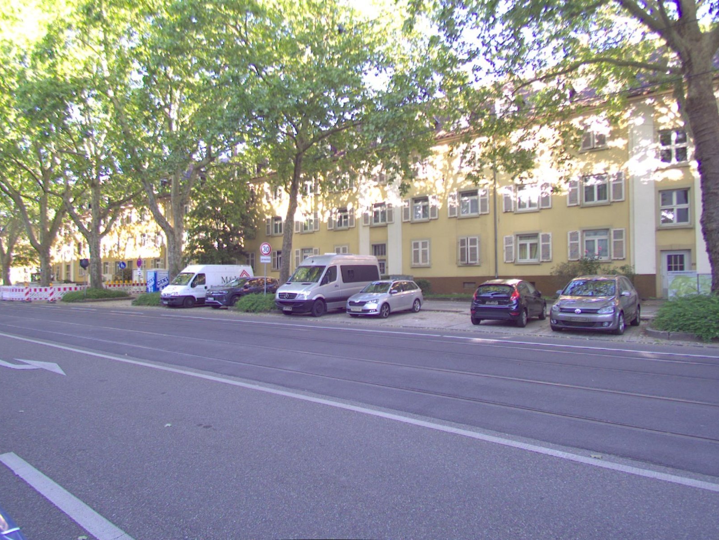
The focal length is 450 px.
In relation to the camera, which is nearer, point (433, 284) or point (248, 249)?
point (433, 284)

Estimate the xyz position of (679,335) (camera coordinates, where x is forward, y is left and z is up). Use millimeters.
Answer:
(11541, -7813, -1570)

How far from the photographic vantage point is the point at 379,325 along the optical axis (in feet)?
52.0

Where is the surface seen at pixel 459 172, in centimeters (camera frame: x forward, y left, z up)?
(2901, -631, 601)

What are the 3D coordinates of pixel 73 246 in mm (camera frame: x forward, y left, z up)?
(60699, 40330, 3260)

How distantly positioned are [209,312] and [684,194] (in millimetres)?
25066

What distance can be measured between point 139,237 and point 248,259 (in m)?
18.6

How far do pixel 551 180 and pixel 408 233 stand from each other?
9338 mm

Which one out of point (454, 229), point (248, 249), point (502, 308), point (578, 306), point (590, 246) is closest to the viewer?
point (578, 306)

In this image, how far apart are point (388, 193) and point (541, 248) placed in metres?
10.8

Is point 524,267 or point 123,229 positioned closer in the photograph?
point 524,267

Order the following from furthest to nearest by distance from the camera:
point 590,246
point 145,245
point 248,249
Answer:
point 145,245
point 248,249
point 590,246

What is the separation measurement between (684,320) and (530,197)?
53.7 feet

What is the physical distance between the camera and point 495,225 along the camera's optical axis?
1089 inches

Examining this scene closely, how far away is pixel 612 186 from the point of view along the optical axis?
24262mm

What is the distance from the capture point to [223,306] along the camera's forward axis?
72.7ft

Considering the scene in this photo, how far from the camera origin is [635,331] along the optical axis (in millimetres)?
13173

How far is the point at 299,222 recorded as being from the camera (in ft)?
121

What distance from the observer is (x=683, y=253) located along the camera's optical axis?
74.5 feet

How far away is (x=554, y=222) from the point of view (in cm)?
2584

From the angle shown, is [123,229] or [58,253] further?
[58,253]

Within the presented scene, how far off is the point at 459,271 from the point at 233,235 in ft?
63.7

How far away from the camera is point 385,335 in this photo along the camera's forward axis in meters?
11.4
